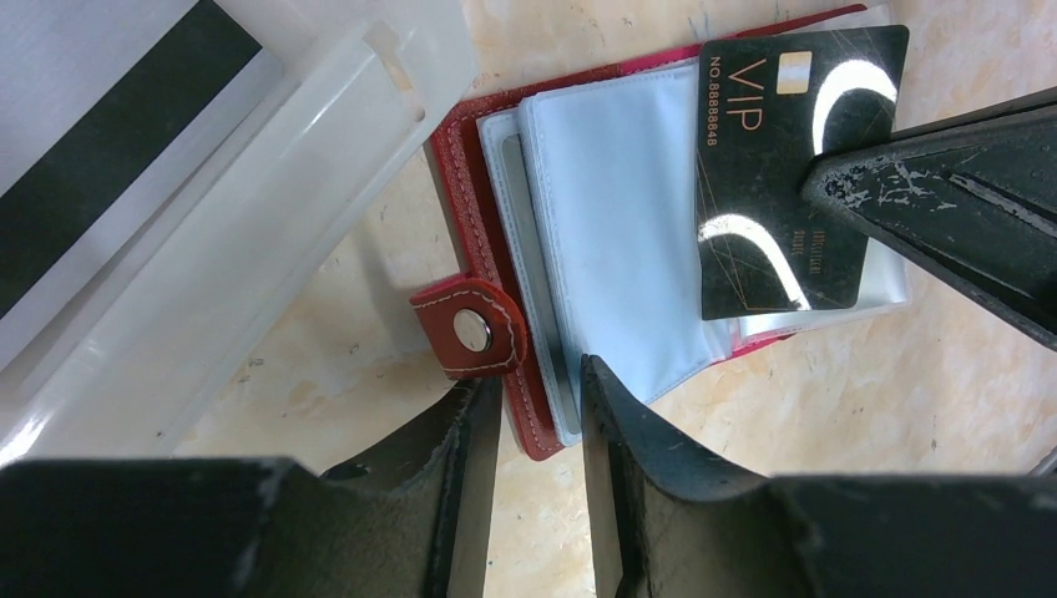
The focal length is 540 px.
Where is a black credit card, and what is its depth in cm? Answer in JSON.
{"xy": [785, 175], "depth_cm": 16.3}
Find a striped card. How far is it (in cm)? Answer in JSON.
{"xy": [100, 162], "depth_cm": 10.3}
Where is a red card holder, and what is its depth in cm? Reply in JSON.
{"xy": [497, 336], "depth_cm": 12.7}
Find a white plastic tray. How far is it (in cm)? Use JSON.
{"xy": [286, 162], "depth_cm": 8.2}
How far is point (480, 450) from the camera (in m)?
0.098
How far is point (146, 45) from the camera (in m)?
0.103
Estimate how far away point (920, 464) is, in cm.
27.8
